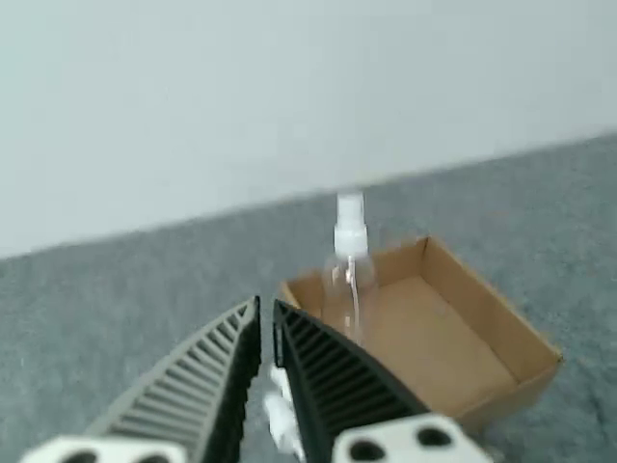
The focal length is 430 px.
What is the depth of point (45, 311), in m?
0.49
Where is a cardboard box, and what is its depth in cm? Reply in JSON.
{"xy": [446, 333], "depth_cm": 43.9}
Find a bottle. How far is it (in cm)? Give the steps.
Position in the image: (350, 280)
Edges: (324, 268), (374, 268)
Size in the image = 374 - 324 = 50 px
True size ≈ 4.1 cm
Distance from the camera = focal length × true size / size in the image = 430 × 4.1 / 50 = 35.3 cm
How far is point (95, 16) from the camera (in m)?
0.44
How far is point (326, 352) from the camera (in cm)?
10.4
